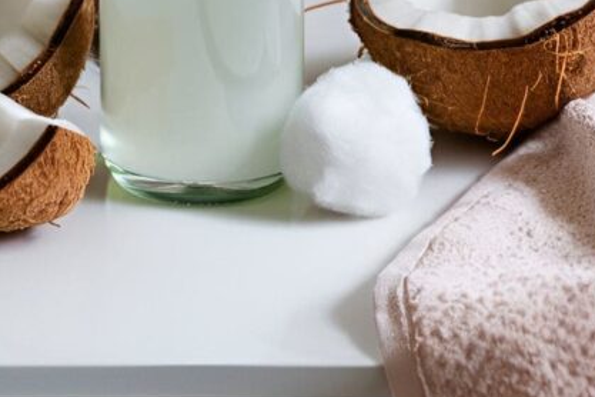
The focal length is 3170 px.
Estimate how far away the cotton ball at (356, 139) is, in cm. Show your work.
Endpoints: (357, 59), (358, 219)
Physical size ≈ 5.5 cm
Size in the image = sqrt((358 - 357)^2 + (219 - 59)^2) = 160 px
Distance from the camera = focal length * physical size / size in the image = 3170 * 5.5 / 160 = 109.0 cm
